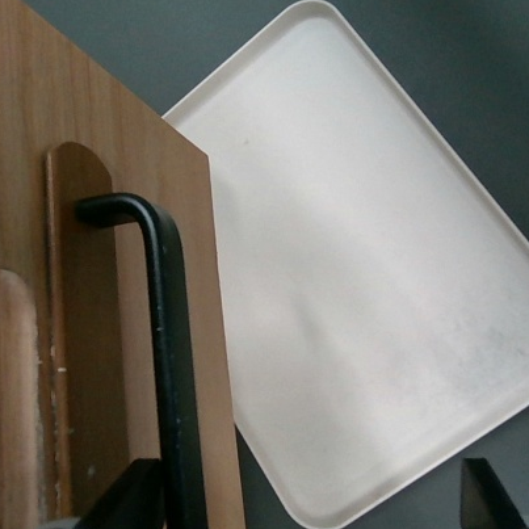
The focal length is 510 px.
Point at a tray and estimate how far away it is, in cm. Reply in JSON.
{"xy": [398, 320], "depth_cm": 39.5}
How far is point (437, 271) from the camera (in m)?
0.391
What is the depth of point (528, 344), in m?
0.369
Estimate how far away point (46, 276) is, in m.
0.147
